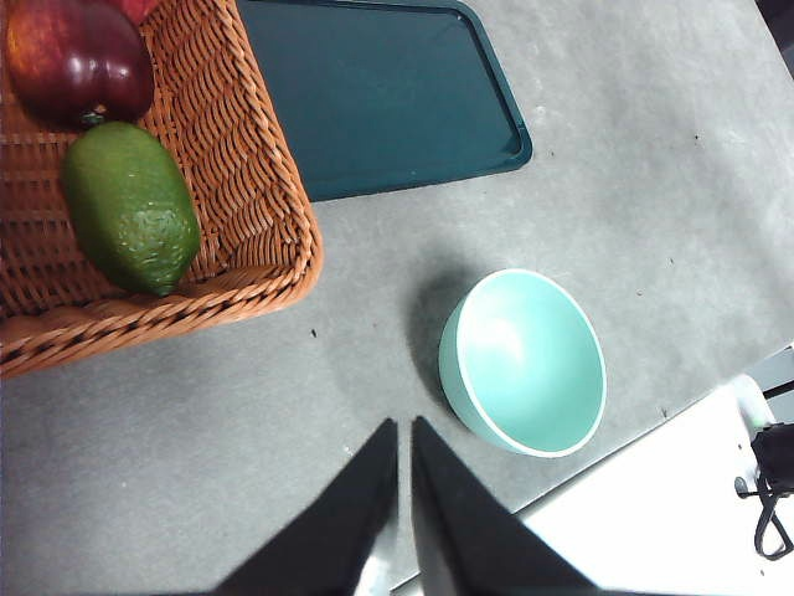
Check: the dark purple fruit lies to the left of the end effector? Answer: yes
Is the separation between the dark green avocado and the tool tip below 400 millimetres? Answer: yes
how much do we shift the wrist sideways to center the fingers on the wicker basket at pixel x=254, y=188
Roughly is fine. Answer: 84 millimetres left
